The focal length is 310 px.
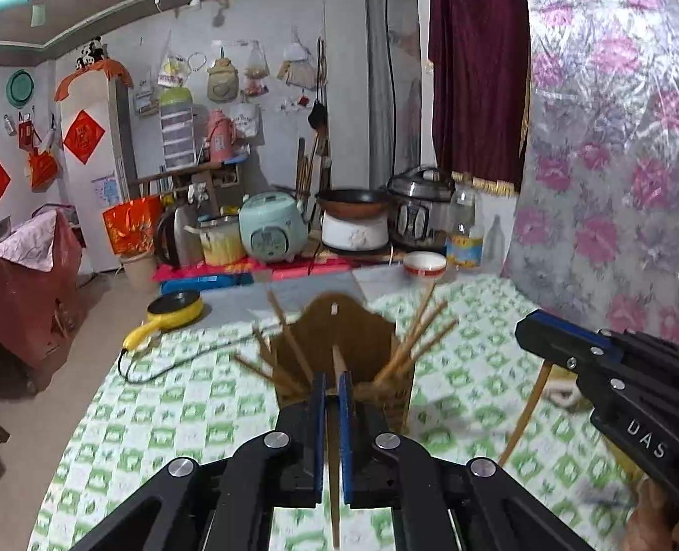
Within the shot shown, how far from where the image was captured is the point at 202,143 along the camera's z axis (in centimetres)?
194.0

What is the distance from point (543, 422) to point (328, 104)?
2290mm

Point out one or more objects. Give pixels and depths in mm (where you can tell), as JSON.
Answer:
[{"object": "slatted wooden utensil holder", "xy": [346, 333], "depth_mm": 339}, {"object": "wooden chopstick", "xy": [335, 502]}, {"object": "yellow pan", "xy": [175, 309], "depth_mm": 667}, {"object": "green-checked table", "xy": [171, 413], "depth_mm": 390}, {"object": "power cord", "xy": [166, 368]}]

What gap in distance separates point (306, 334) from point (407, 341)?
10.8cm

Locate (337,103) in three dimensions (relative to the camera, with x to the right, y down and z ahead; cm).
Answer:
(-0.6, -128.8, 204.2)

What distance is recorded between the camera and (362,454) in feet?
0.242

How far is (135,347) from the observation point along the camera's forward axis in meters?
0.523

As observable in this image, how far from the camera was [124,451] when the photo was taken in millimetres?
307

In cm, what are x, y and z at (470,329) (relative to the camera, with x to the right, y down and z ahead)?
(26.8, 10.7, 58.1)

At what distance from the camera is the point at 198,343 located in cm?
58.3

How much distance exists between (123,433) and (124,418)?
0.116 ft

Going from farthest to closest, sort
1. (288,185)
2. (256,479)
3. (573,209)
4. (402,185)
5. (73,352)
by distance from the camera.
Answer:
(288,185) > (73,352) > (402,185) > (573,209) > (256,479)

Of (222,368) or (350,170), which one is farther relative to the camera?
(350,170)

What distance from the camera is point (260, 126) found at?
2.179 metres

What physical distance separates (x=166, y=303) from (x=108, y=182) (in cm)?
186.7

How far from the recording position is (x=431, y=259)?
83.4cm

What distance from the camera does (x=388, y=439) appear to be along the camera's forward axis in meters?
0.077
